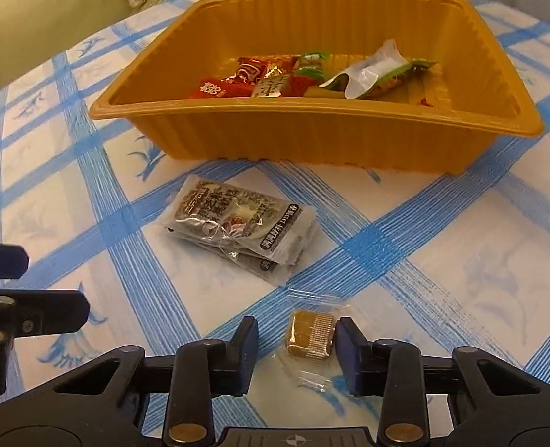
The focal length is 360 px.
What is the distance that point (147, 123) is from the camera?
0.748 feet

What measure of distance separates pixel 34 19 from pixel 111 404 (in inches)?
55.48

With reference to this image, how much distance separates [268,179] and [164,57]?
143mm

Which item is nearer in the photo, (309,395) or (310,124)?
(309,395)

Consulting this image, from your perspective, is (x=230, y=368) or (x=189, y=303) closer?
(x=230, y=368)

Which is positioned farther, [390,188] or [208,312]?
[390,188]

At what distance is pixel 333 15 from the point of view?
0.312 meters

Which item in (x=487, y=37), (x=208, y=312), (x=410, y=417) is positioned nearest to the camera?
(x=410, y=417)

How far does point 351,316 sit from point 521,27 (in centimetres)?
51.9

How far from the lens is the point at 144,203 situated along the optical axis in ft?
0.798

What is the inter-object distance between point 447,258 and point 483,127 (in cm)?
7.4

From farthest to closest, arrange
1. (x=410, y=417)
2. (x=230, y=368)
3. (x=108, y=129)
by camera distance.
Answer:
(x=108, y=129) > (x=230, y=368) > (x=410, y=417)

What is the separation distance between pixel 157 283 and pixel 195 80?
20.0 centimetres

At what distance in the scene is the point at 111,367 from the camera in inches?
3.19

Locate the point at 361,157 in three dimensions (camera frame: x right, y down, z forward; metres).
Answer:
(0.055, -0.042, 0.227)

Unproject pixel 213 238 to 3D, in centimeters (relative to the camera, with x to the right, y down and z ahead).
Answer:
(-3.2, 0.8, 19.1)

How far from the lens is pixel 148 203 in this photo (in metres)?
0.243

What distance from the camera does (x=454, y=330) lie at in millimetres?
161

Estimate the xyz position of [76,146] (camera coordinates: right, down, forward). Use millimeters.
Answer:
(-185, -72, 303)

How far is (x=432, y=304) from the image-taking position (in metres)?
0.172

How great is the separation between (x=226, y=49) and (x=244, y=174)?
0.607 feet

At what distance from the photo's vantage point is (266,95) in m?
0.252

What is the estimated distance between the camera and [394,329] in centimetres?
16.7
